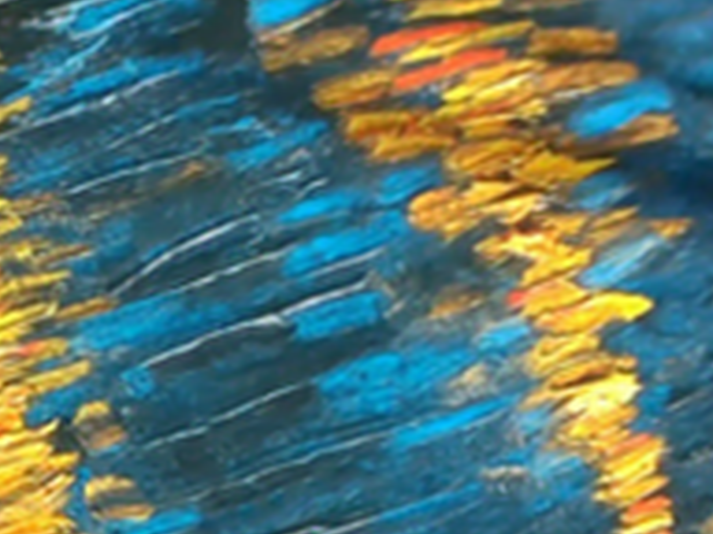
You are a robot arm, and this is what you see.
Pixel x=68, y=487 has a depth from the camera of 16.1 inches.
From where the picture was taken, pixel x=332, y=209 is about 16.3 inches away.
A string stretched from pixel x=484, y=161 to pixel x=436, y=294 would measure 1.3 inches.
Pixel x=436, y=294 appears at a camera distance of 16.4 inches.
The scene depth at pixel x=87, y=391 is 16.1 inches.
The distance between the lens and pixel x=484, y=161 is 16.3 inches.
